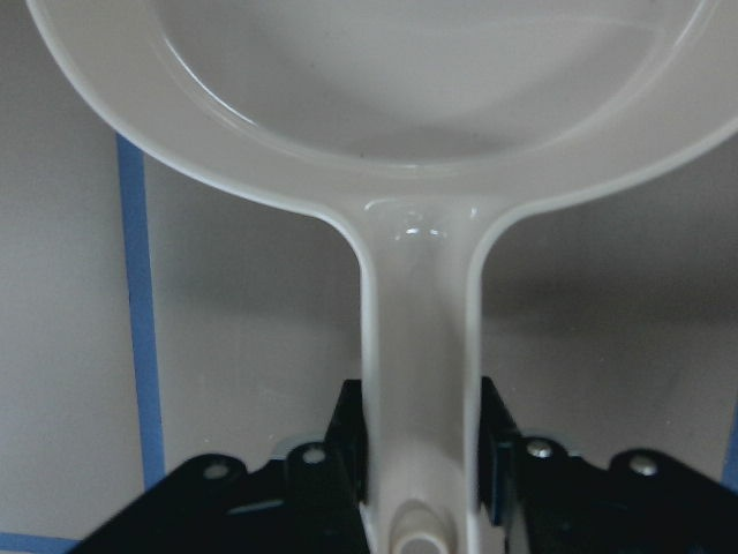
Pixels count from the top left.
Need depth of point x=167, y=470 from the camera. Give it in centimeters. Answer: 23.1
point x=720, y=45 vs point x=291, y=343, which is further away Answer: point x=291, y=343
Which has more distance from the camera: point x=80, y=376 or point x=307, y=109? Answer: point x=80, y=376
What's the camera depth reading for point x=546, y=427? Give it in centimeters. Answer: 21.6
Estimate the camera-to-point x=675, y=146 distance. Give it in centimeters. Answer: 14.5
